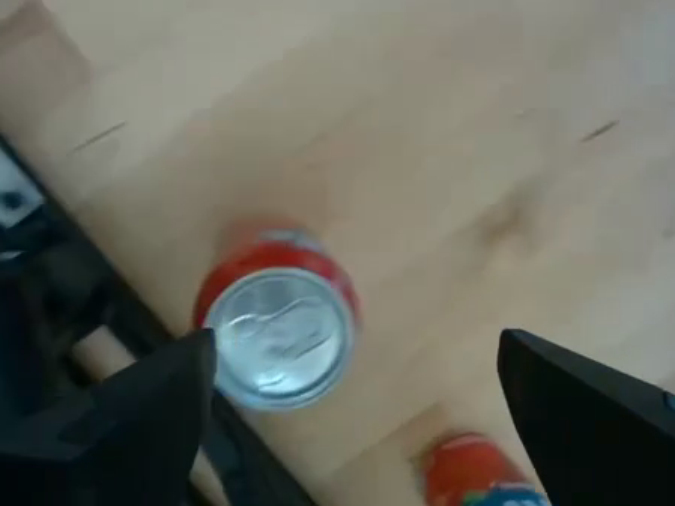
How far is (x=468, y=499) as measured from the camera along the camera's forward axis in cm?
28.6

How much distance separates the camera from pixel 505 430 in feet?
1.143

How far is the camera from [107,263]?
266 millimetres

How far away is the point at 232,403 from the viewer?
0.308 m

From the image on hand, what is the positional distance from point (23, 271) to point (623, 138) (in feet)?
1.128

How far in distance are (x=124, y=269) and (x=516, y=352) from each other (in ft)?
0.784

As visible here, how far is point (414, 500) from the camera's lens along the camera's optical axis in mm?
348

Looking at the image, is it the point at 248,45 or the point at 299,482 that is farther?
the point at 299,482

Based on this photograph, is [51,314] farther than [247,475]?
No

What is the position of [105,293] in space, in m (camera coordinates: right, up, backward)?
(-0.126, -0.022, -0.256)

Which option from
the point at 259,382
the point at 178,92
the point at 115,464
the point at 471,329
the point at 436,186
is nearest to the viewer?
the point at 115,464

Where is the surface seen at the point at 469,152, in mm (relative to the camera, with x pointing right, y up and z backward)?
(79, 60, -298)

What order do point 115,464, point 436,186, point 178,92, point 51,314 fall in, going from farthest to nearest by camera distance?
point 436,186 > point 178,92 > point 51,314 > point 115,464

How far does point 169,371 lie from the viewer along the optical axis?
0.260 ft

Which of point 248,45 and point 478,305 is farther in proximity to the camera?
point 478,305

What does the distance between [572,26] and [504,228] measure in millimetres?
123

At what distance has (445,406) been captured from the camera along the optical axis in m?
0.335

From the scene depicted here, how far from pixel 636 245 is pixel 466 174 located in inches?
5.16

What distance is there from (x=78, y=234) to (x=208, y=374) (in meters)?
0.199

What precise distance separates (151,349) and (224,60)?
0.544 ft

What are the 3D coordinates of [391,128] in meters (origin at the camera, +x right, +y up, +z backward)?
(0.031, 0.072, -0.287)

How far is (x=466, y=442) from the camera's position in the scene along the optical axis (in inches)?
13.02

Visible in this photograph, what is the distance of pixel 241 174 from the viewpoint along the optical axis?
0.277m
